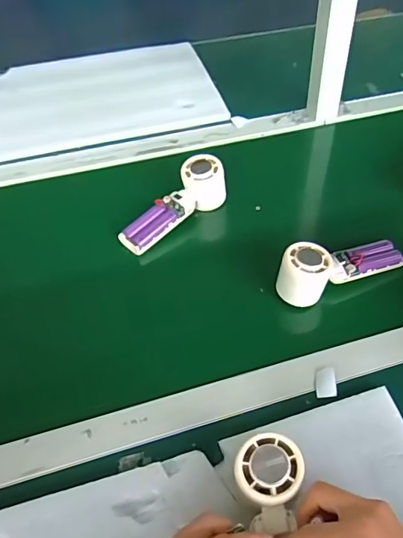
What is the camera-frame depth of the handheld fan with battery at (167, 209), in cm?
59.6
